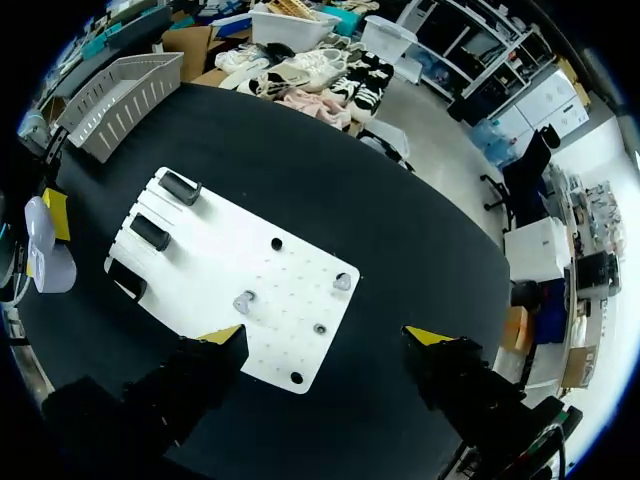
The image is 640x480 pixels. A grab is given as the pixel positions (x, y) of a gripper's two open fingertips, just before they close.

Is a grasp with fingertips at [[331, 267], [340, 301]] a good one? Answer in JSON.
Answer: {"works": true}

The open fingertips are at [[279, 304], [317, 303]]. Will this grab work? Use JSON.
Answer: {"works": false, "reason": "misses"}

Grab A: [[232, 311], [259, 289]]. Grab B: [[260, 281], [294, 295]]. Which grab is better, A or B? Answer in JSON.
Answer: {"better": "A", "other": "misses"}

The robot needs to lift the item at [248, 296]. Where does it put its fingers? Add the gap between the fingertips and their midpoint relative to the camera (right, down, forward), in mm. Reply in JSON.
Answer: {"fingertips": [[229, 293], [263, 307]], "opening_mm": 37, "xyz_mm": [-77, 49, 194]}

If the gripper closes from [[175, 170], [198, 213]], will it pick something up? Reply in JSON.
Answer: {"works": true}

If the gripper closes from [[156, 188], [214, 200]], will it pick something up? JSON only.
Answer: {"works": true}

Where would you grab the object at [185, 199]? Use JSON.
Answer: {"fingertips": [[173, 208], [193, 178]]}

